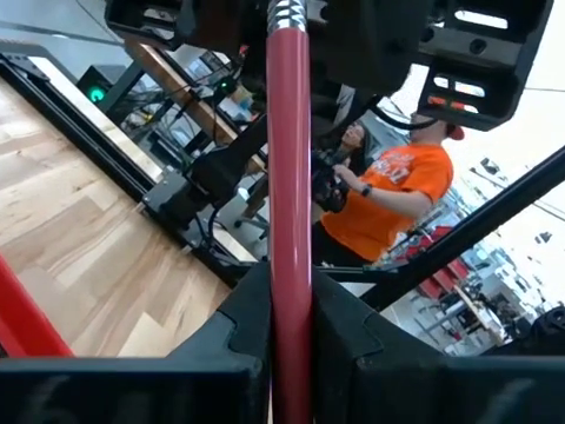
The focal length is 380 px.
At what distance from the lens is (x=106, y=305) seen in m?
0.433

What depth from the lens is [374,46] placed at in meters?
0.148

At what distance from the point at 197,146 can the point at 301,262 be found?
9.026ft

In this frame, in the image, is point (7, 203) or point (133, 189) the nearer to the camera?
point (7, 203)

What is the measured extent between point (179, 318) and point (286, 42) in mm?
501

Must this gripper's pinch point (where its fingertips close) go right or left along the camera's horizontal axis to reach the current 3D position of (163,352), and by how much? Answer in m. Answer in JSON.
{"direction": "left", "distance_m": 0.147}

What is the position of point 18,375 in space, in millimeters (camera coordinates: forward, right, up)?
(33, -24, -15)

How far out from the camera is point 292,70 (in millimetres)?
82

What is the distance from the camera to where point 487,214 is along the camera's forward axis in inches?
25.22

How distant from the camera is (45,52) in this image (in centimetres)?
272.5

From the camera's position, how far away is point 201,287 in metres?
0.622

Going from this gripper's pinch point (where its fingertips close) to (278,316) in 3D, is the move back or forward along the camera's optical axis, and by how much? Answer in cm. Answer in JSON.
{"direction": "back", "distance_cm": 2.8}

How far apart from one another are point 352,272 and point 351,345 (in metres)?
0.653

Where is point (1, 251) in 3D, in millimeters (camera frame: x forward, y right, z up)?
(371, -292, -41)

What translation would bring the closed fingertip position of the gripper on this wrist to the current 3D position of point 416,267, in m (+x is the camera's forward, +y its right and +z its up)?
(0.571, 0.229, -0.077)

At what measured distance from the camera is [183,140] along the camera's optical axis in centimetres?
269.3

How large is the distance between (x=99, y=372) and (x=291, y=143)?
60 mm

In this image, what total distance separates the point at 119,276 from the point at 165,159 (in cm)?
226.0

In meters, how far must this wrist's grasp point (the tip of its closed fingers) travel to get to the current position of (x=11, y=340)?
0.330

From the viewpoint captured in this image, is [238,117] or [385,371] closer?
[385,371]

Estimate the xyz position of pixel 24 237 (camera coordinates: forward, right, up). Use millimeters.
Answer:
(406, -293, -29)

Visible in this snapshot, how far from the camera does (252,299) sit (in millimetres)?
79

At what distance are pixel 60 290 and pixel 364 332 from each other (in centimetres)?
42.3

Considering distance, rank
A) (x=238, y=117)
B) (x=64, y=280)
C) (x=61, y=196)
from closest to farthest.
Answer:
(x=64, y=280) < (x=61, y=196) < (x=238, y=117)

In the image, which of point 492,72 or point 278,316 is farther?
point 492,72

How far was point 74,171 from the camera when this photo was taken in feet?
1.869

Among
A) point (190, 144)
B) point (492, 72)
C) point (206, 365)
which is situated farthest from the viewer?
point (190, 144)
